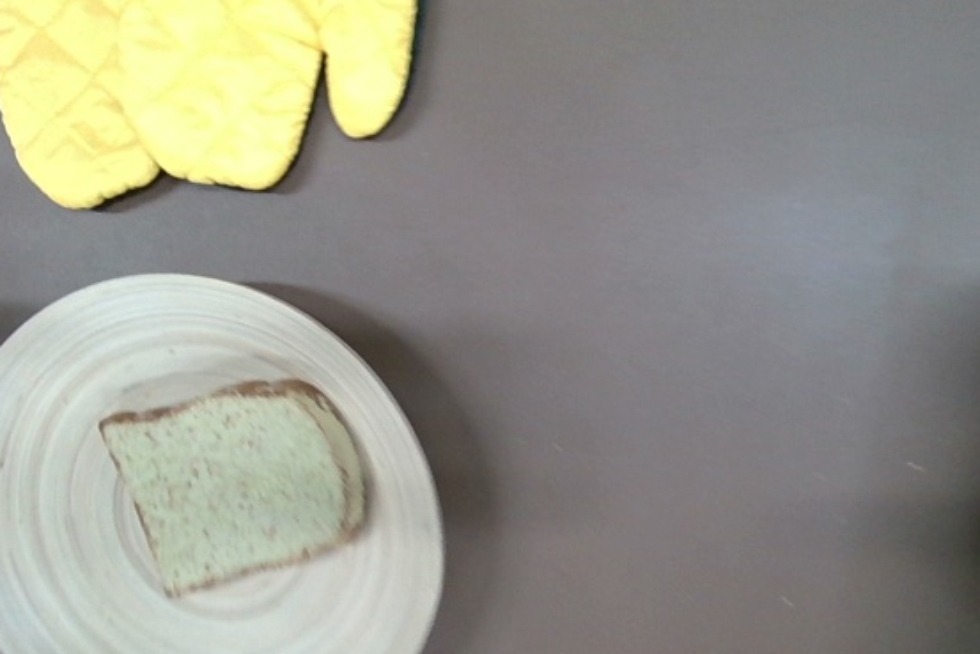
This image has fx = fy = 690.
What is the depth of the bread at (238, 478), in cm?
42.3
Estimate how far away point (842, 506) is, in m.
0.400
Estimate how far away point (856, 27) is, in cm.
35.4
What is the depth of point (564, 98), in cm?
37.2
